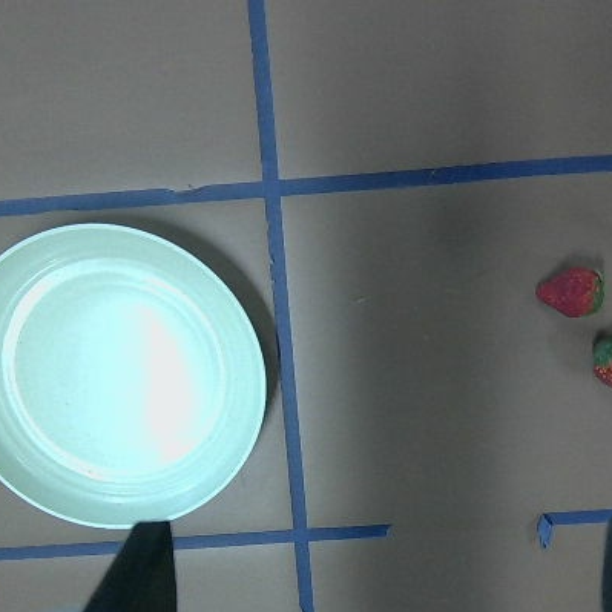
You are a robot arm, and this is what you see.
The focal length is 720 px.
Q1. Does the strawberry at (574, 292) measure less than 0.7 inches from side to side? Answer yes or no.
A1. No.

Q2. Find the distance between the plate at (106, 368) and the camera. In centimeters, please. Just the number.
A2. 46.3

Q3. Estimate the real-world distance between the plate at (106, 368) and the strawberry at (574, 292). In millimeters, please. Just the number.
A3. 295

